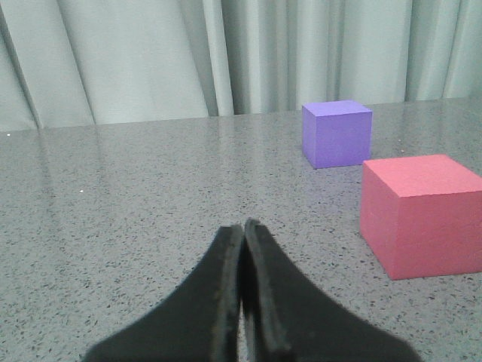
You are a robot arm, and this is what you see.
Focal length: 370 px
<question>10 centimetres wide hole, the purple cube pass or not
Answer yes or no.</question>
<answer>Yes.</answer>
